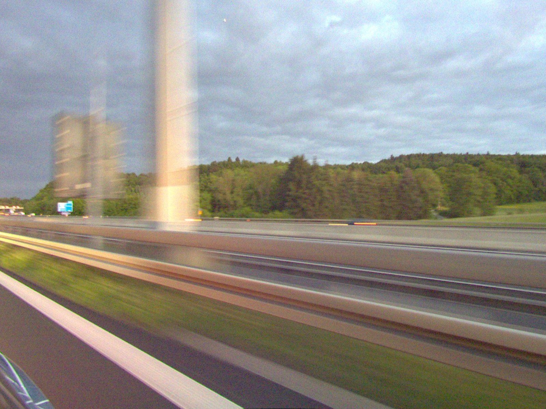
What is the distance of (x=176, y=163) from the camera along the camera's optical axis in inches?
300

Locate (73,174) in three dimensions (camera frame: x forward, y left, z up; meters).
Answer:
(10.44, 5.99, 0.88)

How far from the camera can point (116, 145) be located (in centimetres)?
1147

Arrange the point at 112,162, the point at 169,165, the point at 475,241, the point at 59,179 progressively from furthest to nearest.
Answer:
the point at 475,241 → the point at 112,162 → the point at 59,179 → the point at 169,165

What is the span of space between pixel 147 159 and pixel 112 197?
4.24 m

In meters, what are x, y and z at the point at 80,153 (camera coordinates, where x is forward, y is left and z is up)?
(10.64, 5.89, 1.51)

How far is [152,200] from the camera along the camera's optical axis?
7899mm

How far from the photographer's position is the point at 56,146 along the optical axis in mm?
10370

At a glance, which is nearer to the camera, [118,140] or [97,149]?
[97,149]

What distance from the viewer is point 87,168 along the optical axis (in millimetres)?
10762

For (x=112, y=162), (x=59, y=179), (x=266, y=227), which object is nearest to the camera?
(x=59, y=179)

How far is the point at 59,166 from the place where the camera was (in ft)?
33.6

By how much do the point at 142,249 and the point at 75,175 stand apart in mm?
3057

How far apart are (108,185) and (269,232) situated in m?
15.1

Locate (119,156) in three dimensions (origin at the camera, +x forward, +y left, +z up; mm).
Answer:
(11568, 5129, 1546)

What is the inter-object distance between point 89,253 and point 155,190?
35.0ft

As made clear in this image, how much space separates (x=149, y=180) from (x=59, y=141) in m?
4.29

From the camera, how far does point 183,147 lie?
7.82 metres

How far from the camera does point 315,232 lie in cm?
2239

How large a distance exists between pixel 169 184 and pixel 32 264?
4.78 m

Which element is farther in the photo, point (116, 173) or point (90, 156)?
point (116, 173)

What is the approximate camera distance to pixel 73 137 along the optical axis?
10.5 meters

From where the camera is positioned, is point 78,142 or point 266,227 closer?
point 78,142
